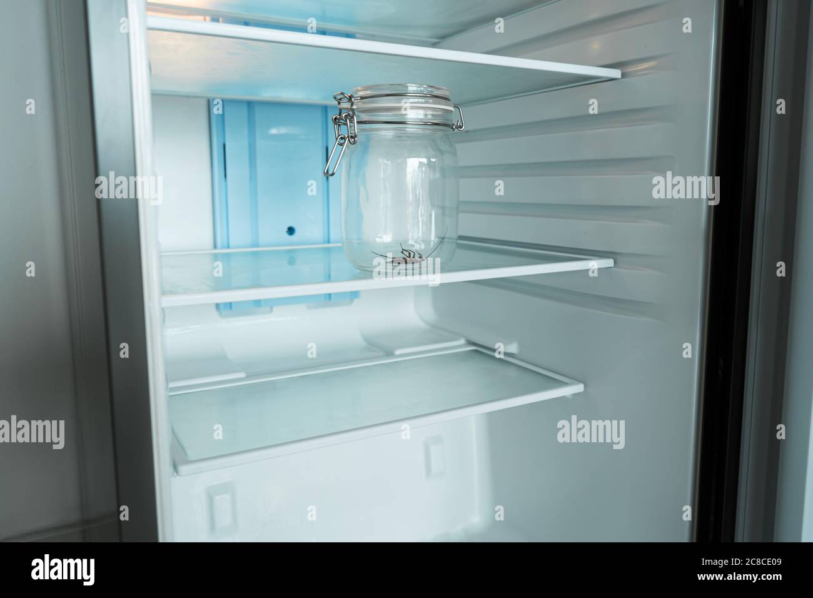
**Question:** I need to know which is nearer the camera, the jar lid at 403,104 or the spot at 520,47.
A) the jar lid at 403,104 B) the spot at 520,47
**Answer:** A

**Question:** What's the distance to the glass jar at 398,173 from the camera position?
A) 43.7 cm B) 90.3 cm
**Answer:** B

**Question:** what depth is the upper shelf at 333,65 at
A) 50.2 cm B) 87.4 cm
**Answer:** B

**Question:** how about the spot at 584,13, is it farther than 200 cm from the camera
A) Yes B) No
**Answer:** B

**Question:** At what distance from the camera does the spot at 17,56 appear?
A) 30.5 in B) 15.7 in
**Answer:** A

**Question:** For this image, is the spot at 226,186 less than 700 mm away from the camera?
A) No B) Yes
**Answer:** A

